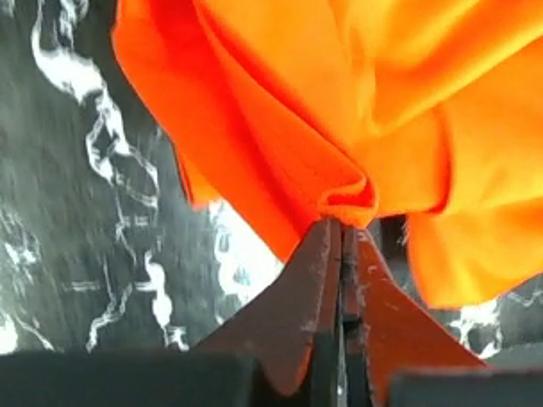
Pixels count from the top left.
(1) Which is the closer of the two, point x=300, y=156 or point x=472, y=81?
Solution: Point x=300, y=156 is closer.
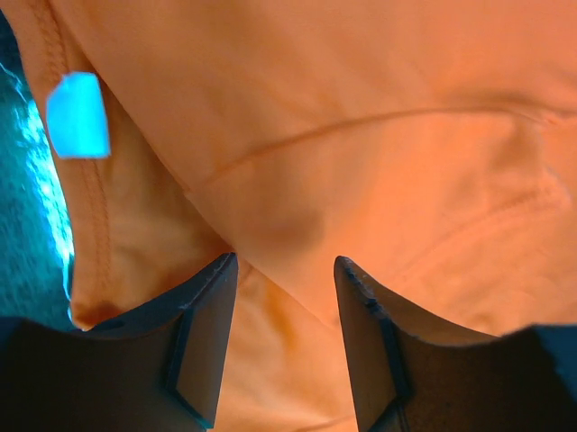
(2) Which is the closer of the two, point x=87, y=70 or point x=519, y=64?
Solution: Point x=87, y=70 is closer.
